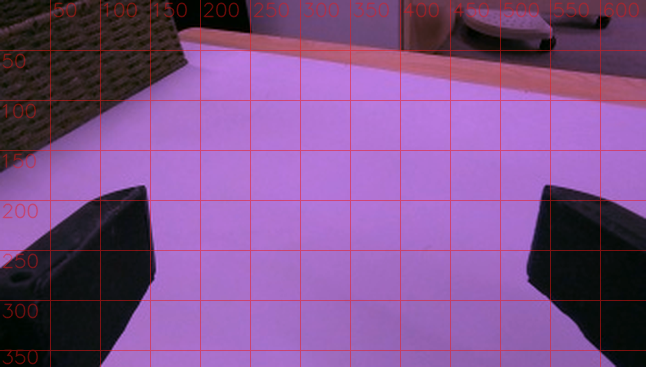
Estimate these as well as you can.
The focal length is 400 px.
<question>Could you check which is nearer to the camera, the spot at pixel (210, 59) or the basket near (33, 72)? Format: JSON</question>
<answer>{"estimate": "basket near (33, 72)"}</answer>
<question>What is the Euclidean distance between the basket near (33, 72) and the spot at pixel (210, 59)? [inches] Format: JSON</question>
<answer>{"estimate_in": 8.7}</answer>
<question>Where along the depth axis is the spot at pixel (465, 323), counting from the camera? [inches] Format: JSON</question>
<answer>{"estimate_in": 8.8}</answer>
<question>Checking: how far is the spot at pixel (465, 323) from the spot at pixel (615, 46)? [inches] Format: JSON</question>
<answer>{"estimate_in": 77.1}</answer>
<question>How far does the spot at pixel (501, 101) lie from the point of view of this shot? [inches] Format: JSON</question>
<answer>{"estimate_in": 15.0}</answer>
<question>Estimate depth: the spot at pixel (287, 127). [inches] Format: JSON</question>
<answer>{"estimate_in": 15.5}</answer>
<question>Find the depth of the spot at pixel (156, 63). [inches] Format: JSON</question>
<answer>{"estimate_in": 20.0}</answer>
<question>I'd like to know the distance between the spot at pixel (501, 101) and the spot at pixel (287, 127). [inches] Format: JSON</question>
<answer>{"estimate_in": 8.1}</answer>
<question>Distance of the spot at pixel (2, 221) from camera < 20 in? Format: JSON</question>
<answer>{"estimate": true}</answer>
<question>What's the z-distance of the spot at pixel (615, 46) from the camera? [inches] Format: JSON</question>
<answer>{"estimate_in": 66.4}</answer>
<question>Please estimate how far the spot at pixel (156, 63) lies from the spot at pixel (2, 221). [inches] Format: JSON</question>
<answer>{"estimate_in": 10.4}</answer>
